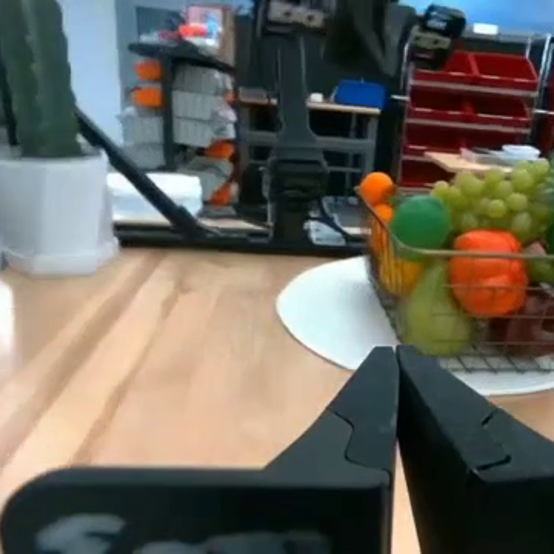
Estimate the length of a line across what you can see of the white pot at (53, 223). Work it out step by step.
Actual size ≈ 13.9 cm
Edges: (44, 159), (60, 275)
Apparent size = √((60 − 44)² + (275 − 159)²) = 117 px
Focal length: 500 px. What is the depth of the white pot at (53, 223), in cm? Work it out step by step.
Depth = focal length × actual size ÷ apparent size = 500 × 13.9 ÷ 117 = 59.4 cm
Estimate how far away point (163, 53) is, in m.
2.404
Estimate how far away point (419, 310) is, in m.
0.460
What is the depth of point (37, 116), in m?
0.561
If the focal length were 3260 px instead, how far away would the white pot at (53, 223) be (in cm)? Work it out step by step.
Depth = focal length × actual size ÷ apparent size = 3260 × 13.9 ÷ 117 = 387.3 cm
